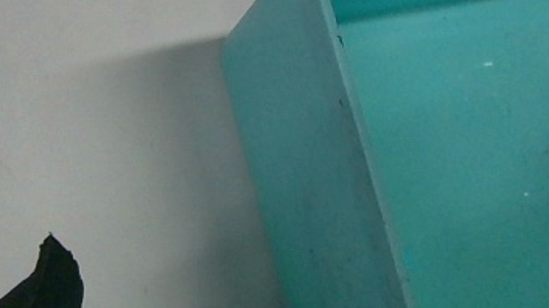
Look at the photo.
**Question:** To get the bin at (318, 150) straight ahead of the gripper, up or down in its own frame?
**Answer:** down

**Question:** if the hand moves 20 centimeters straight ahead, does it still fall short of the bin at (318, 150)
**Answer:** no

